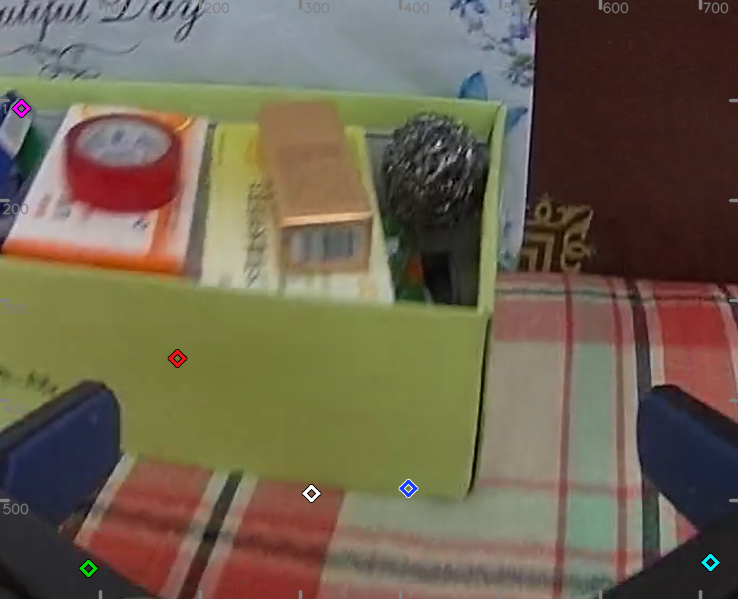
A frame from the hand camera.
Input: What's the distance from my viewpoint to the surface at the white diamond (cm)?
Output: Roughly 29.1 centimetres.
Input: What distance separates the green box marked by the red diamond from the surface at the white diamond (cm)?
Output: They're about 7.2 centimetres apart.
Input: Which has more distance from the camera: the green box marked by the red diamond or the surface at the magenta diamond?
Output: It's the surface at the magenta diamond.
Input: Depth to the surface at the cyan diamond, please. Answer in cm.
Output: The camera is 6.7 centimetres from the surface at the cyan diamond.
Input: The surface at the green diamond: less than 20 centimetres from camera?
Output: yes
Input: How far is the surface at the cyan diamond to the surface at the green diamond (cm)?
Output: Approximately 5.6 centimetres.
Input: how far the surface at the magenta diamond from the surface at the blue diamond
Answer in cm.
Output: Somewhere around 24.2 centimetres.
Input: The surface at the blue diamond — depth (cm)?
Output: Roughly 28.6 centimetres.
